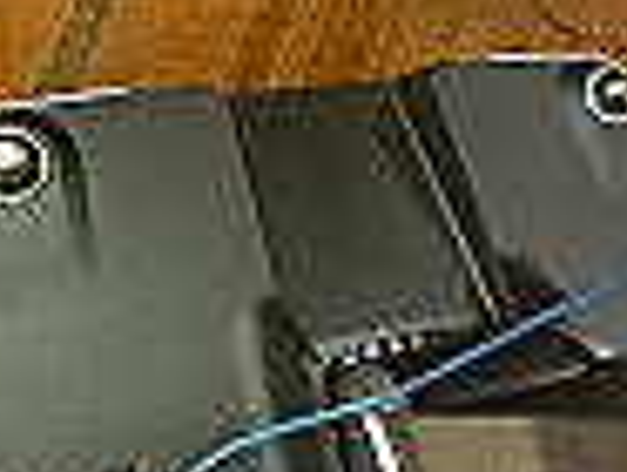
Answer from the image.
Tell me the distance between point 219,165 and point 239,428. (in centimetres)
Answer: They're about 19.3 cm apart.
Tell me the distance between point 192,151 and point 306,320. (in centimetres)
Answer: They're about 15.6 cm apart.
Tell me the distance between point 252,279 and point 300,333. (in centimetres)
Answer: They're about 5.1 cm apart.
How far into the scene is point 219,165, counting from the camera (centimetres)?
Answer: Around 46.2 cm.
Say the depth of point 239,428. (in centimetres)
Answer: Estimated at 39.9 cm.
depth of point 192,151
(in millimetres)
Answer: It's 460 mm away.
